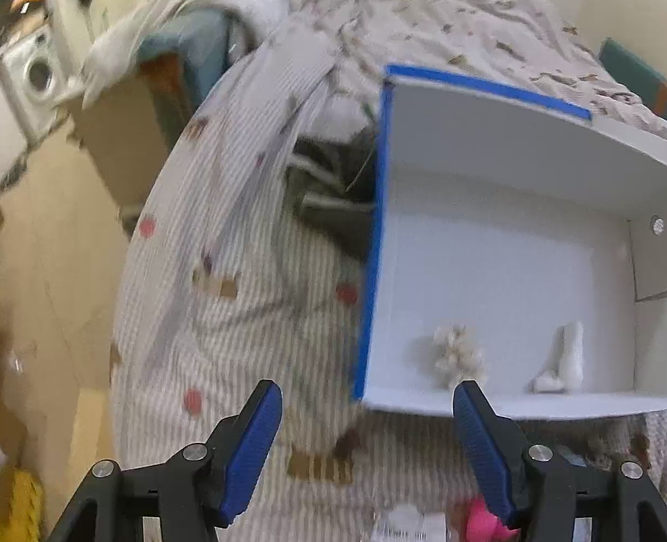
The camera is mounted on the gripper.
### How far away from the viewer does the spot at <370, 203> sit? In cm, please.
36.2

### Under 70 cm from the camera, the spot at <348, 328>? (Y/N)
Y

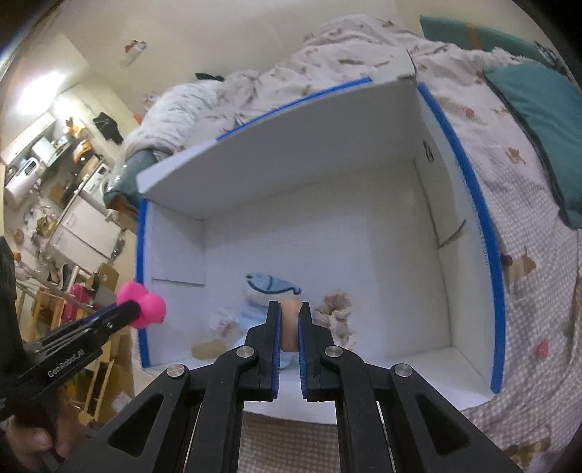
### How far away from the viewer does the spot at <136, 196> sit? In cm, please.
47.6

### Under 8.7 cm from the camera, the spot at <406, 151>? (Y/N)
N

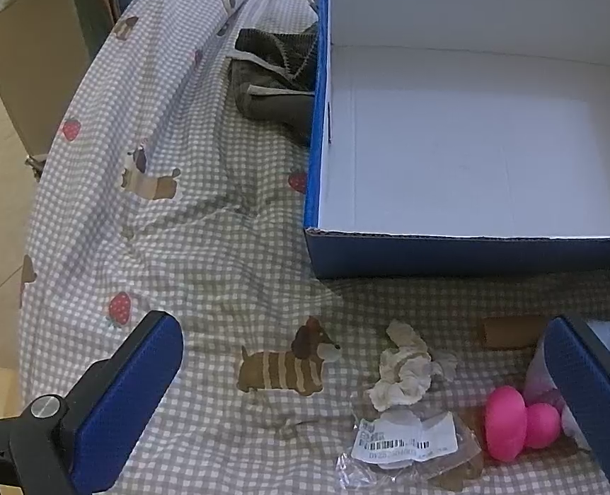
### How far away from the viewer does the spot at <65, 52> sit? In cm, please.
66.2

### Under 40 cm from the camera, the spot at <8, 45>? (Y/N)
N

